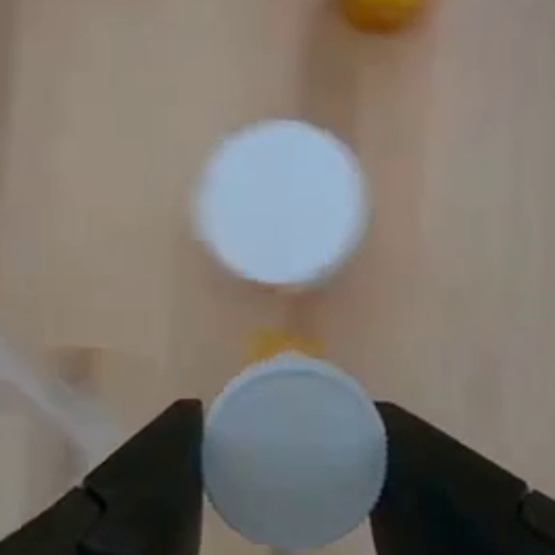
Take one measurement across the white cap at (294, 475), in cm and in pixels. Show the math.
Real span: about 2.9 cm
Edges: (294, 355), (294, 549)
Span in the image = 549 - 355 = 194 px
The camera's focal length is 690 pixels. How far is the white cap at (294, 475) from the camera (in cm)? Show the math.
Depth = focal length * real span / span in the image = 690 * 2.9 / 194 = 10.3 cm
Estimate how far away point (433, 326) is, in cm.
24.9
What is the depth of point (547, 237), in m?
0.248
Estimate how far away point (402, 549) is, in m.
0.086
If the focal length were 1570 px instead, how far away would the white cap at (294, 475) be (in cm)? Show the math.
Depth = focal length * real span / span in the image = 1570 * 2.9 / 194 = 23.5 cm
